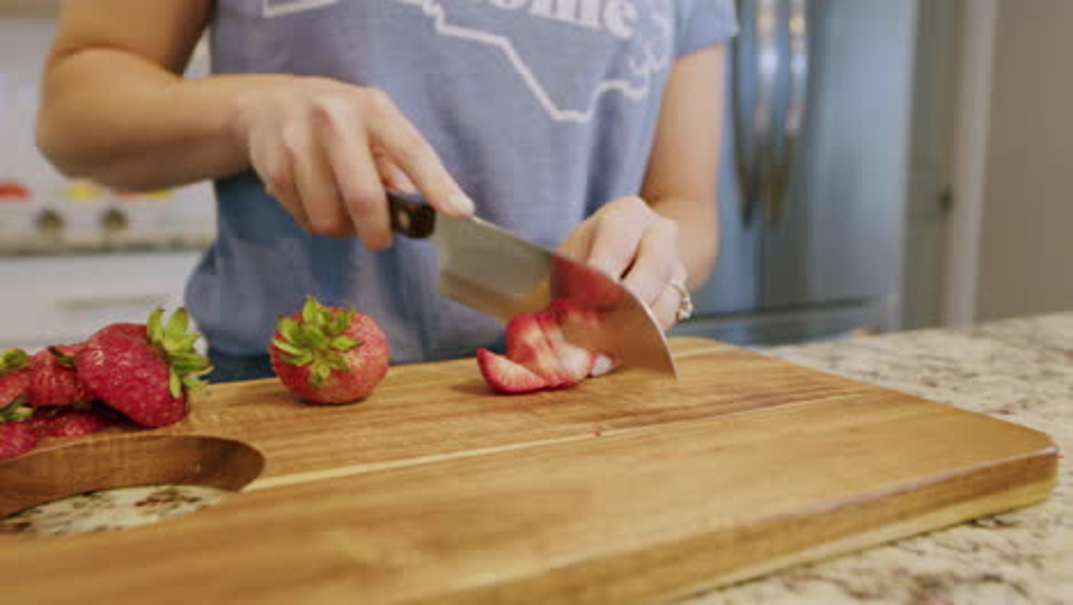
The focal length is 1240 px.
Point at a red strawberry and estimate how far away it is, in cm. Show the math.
Pixel: (145, 367)
Edges: (76, 367), (209, 370)
Size in the image = √((209 − 76)² + (370 − 367)²) = 133 px
Actual size ≈ 5.6 cm
Depth = focal length × actual size / size in the image = 1240 × 5.6 / 133 = 52.2 cm
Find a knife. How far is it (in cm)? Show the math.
Pixel: (533, 283)
Edges: (390, 211), (672, 358)
Size in the image = √((672 − 390)² + (358 − 211)²) = 318 px
Actual size ≈ 14.9 cm
Depth = focal length × actual size / size in the image = 1240 × 14.9 / 318 = 58.1 cm
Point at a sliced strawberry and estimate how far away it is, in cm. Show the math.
Pixel: (533, 349)
Edges: (512, 319), (560, 386)
Size in the image = √((560 − 512)² + (386 − 319)²) = 82 px
Actual size ≈ 3.9 cm
Depth = focal length × actual size / size in the image = 1240 × 3.9 / 82 = 59.0 cm
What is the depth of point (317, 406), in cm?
55.9
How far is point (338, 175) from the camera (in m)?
0.563
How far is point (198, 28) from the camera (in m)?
0.693
